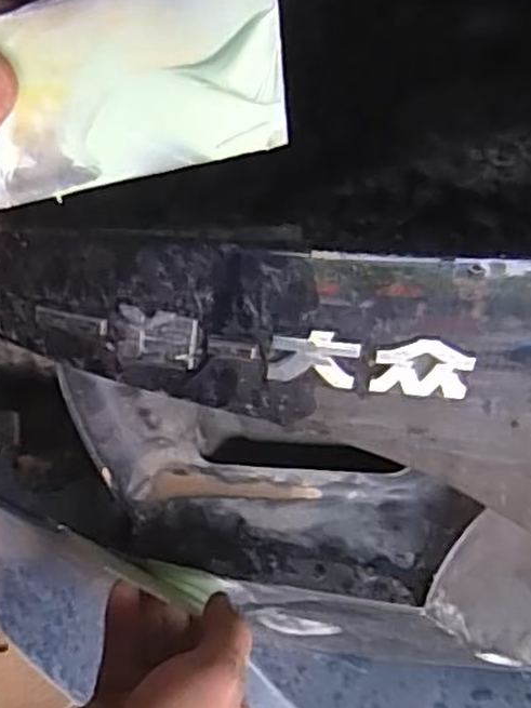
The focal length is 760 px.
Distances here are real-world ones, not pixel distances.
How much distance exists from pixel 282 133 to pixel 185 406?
8.06 inches

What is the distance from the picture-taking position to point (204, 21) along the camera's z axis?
0.727 feet

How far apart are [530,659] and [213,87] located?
0.434 m

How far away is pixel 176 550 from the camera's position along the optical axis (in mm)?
449

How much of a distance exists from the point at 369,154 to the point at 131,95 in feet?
0.308

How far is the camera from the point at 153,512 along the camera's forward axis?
0.463m

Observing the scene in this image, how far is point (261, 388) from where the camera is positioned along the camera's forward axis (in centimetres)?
30.9

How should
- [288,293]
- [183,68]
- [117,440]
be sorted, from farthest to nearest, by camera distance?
1. [117,440]
2. [288,293]
3. [183,68]

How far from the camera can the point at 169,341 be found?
0.998 feet

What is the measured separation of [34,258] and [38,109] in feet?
0.256

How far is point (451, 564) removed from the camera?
430mm

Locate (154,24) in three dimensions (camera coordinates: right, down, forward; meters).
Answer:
(-0.034, -0.099, 0.222)

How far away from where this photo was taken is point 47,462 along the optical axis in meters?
0.482

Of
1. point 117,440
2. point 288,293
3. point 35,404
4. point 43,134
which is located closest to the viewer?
point 43,134

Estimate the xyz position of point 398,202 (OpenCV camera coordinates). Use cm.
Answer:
(4.8, -5.5, 27.8)

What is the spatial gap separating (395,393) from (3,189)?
0.169 meters

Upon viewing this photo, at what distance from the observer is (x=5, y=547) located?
0.558m

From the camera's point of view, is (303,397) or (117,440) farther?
(117,440)

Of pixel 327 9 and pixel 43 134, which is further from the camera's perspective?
pixel 327 9

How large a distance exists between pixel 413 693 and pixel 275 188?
0.411 m

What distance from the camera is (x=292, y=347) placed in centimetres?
29.3

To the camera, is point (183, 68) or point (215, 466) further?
point (215, 466)

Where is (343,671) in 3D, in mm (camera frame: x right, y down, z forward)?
(54, 227, 552)
